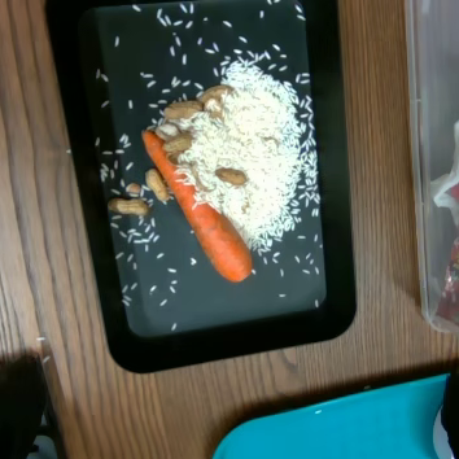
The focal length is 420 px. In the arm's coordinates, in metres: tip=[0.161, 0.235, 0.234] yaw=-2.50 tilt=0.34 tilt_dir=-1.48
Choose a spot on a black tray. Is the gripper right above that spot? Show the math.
Black tray: at (222, 319)
Where the gripper would land: (188, 228)
Gap right in the picture ≈ 0.025 m
Gap up in the picture ≈ -0.076 m
Picture right, in the arm's axes = (cos(yaw), sin(yaw)) = (cos(-2.50), sin(-2.50)) = (-0.801, -0.598)
Picture up, in the arm's axes = (-sin(yaw), cos(yaw)) = (0.598, -0.801)
Move = gap right × picture right + gap up × picture up = 0.025 × (-0.801, -0.598) + (-0.076) × (0.598, -0.801) = (-0.065, 0.046) m
New position = tip + move = (0.161, 0.235) + (-0.065, 0.046) = (0.096, 0.281) m
Length of the move = √((-0.065)² + 0.046²) = 0.080 m
Lined up (within 0.02 m)? 0.080 ≥ 0.02, so no
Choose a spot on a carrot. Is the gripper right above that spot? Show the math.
Carrot: at (224, 248)
Where the gripper would land: (188, 228)
Gap right in the picture ≈ 0.025 m
Gap up in the picture ≈ -0.012 m
Picture right, in the arm's axes = (cos(yaw), sin(yaw)) = (cos(-2.50), sin(-2.50)) = (-0.801, -0.598)
Picture up, in the arm's axes = (-sin(yaw), cos(yaw)) = (0.598, -0.801)
Move = gap right × picture right + gap up × picture up = 0.025 × (-0.801, -0.598) + (-0.012) × (0.598, -0.801) = (-0.027, -0.005) m
New position = tip + move = (0.161, 0.235) + (-0.027, -0.005) = (0.134, 0.230) m
Length of the move = √((-0.027)² + (-0.005)²) = 0.027 m
Lined up (within 0.02 m)? 0.027 ≥ 0.02, so no
